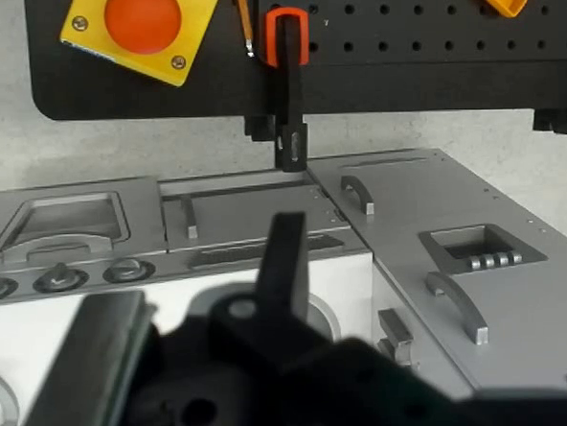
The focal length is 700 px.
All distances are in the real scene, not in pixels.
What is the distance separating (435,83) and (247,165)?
2.560ft

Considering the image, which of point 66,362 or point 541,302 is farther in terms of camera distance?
point 541,302

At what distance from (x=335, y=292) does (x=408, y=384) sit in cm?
78.8

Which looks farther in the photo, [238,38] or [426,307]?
[426,307]

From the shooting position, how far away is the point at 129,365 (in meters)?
0.11

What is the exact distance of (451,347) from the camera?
66.9 centimetres

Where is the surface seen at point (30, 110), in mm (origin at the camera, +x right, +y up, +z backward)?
(-403, 167, -1183)

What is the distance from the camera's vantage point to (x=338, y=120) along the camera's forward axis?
4.146ft

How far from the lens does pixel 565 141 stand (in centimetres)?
135.3

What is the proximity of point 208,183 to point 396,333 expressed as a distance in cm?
49.8

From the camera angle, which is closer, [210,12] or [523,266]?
[210,12]

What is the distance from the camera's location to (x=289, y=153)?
466mm

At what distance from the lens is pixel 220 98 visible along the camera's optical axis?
489 millimetres

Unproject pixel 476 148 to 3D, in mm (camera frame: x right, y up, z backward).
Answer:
(374, 125, -1325)

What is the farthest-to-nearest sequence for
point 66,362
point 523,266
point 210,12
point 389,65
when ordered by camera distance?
1. point 523,266
2. point 389,65
3. point 210,12
4. point 66,362

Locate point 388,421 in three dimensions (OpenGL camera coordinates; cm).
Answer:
(1.3, -2.5, -8.5)

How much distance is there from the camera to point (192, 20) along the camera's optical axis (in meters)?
0.45

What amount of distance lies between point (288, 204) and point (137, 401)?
94.6cm

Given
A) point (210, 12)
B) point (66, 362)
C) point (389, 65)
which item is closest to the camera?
point (66, 362)

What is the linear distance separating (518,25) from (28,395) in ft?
2.18

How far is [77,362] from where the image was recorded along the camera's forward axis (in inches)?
4.27

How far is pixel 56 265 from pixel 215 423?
0.81 metres

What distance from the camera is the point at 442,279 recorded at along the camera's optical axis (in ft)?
2.49
